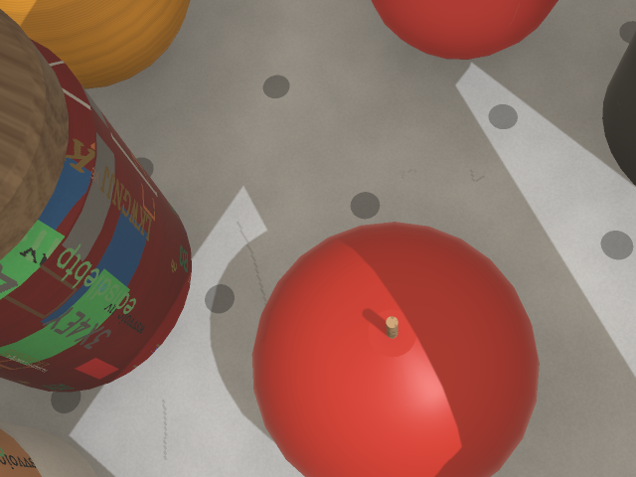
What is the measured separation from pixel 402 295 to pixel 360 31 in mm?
141

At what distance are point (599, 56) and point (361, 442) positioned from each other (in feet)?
0.572

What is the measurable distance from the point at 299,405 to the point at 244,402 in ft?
0.216

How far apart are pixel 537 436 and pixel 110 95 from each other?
7.58 inches

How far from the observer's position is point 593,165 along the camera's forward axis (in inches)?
9.52

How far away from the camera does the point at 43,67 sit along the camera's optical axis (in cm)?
14.9

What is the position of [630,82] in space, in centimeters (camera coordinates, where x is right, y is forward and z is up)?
(9.6, 21.8, 4.8)

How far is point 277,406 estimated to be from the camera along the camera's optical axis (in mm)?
169

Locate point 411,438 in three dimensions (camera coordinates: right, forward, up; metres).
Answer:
(0.021, 0.156, -0.044)

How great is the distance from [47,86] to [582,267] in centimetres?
16.9

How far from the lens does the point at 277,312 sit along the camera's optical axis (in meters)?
0.175

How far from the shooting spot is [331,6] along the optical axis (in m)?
0.276

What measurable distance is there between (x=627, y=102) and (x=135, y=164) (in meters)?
0.150

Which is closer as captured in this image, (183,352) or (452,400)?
(452,400)

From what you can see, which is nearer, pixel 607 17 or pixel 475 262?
pixel 475 262

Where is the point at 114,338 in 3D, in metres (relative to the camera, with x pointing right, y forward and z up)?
(-0.057, 0.200, -0.028)

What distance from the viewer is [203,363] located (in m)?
0.231

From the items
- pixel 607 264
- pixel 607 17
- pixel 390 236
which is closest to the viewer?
pixel 390 236

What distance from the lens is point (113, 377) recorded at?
0.223 metres

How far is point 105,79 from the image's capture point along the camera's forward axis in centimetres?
24.4

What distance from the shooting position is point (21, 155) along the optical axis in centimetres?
13.9

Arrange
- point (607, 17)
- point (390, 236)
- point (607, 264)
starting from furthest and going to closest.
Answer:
point (607, 17), point (607, 264), point (390, 236)
